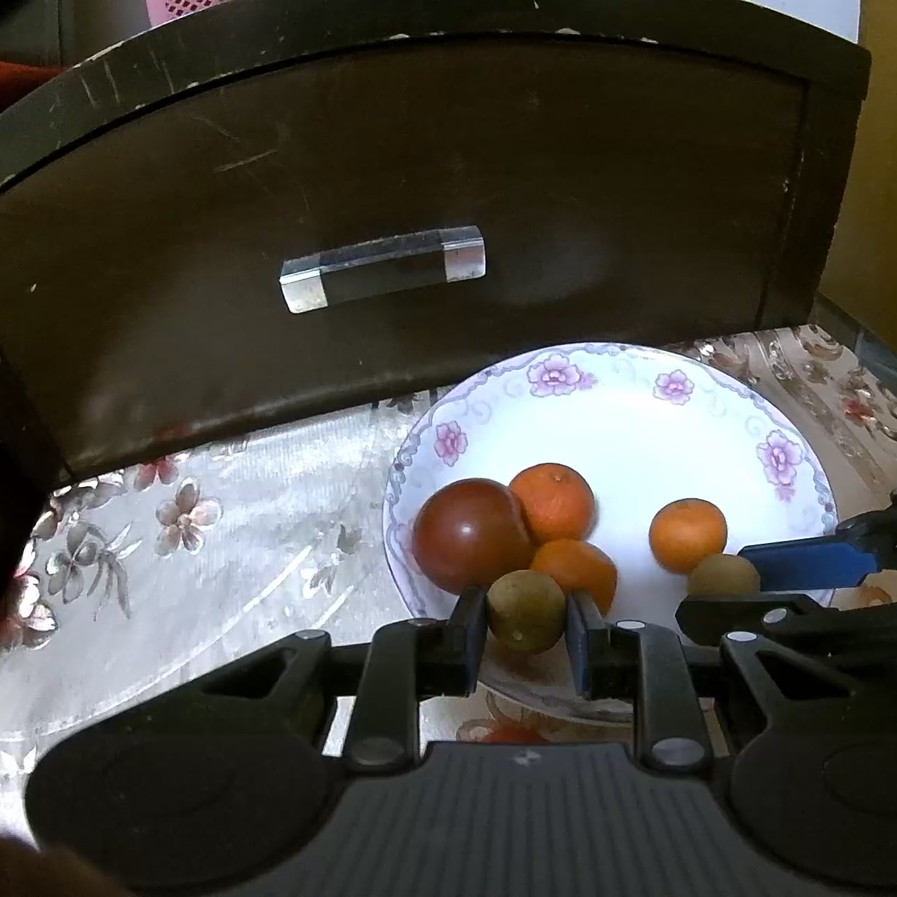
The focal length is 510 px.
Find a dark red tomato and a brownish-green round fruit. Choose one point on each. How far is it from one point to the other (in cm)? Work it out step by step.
Dark red tomato: pixel (470, 530), depth ~ 16.6 cm
Brownish-green round fruit: pixel (527, 608), depth ~ 13.9 cm
Difference across the image ~ 2.6 cm
Depth difference = 16.6 - 13.9 = 2.7 cm
Straight-line distance = sqrt(difference across the image**2 + depth difference**2) = sqrt(2.6**2 + 2.7**2) = 3.7 cm
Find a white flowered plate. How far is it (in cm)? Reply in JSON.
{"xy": [657, 428], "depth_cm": 24.2}
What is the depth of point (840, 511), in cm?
21.8
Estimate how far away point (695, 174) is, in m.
0.215
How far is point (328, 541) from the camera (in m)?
0.215
